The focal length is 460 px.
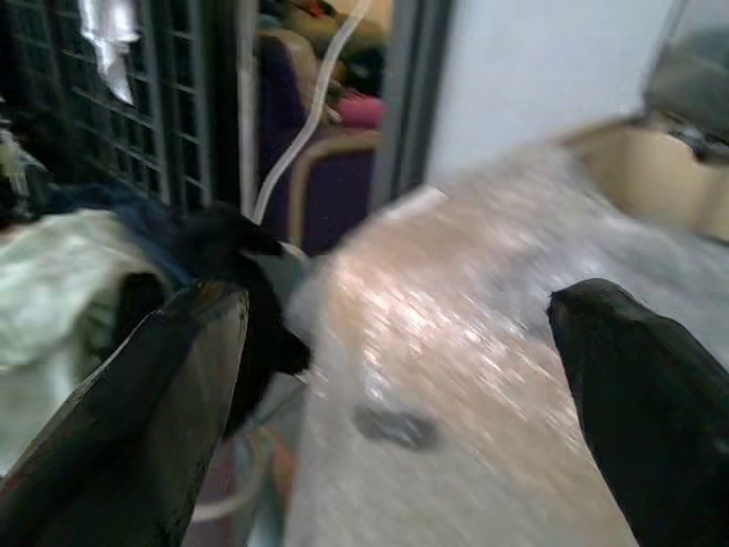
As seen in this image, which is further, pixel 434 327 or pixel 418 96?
pixel 418 96

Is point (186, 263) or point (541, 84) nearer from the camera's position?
point (186, 263)

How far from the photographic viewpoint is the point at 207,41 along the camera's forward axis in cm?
115.1

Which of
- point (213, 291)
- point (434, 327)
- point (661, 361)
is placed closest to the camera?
point (661, 361)

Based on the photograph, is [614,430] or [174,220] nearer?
[614,430]

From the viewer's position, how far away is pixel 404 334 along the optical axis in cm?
21.0

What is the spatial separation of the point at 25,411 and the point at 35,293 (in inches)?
3.16

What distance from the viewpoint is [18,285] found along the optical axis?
1.076 feet

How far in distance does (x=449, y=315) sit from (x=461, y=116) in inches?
24.65

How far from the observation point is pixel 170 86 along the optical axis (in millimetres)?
1289

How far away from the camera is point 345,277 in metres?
0.236

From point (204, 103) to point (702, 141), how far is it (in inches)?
44.18

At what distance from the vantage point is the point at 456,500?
7.78 inches

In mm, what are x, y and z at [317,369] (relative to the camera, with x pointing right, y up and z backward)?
(-26, -58, -258)

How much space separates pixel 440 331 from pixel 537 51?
1.962 feet

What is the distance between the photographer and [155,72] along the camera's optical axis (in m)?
1.266

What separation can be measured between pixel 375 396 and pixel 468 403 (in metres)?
0.049

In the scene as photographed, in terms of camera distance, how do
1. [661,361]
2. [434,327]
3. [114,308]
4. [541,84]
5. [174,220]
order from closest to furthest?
[661,361] < [434,327] < [114,308] < [174,220] < [541,84]

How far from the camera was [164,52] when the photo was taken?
4.094 ft

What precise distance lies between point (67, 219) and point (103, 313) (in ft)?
0.451

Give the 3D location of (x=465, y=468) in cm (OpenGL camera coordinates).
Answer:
(4.2, -8.5, -19.4)

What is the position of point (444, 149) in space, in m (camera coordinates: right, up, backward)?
(0.137, 0.199, -0.796)

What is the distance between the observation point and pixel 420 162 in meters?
0.815
